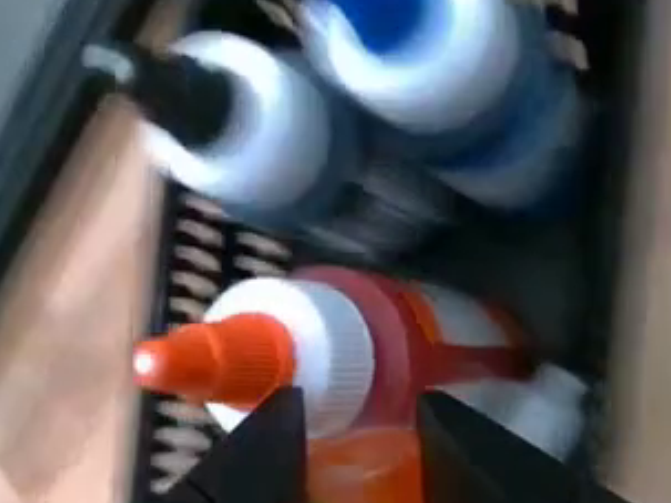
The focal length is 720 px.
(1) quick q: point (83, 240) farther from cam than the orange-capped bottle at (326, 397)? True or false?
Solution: True.
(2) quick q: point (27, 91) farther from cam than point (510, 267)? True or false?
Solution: True.
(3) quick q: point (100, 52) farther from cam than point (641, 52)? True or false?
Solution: False.
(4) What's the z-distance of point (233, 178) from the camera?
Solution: Around 0.122 m.
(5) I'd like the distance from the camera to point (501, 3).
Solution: Around 0.113 m.
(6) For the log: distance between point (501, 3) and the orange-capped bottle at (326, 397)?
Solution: Around 0.065 m.
